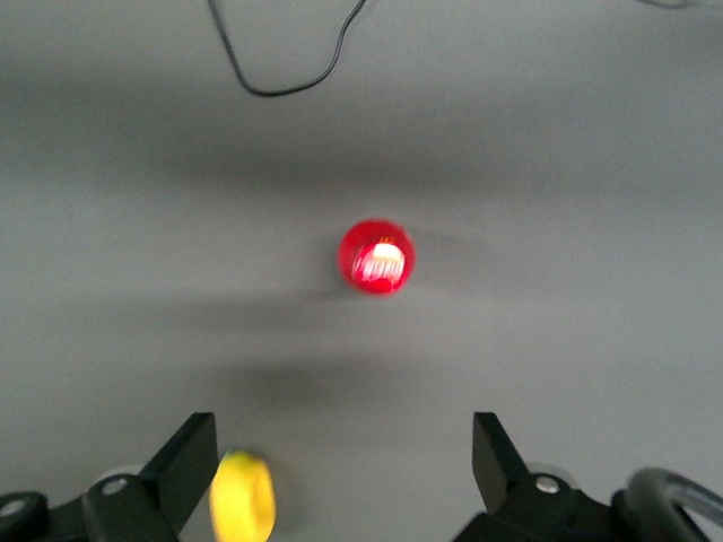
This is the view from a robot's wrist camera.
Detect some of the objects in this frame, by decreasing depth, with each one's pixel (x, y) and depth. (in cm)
- yellow object: [242, 507], 35.1 cm
- red ball: [376, 256], 29.4 cm

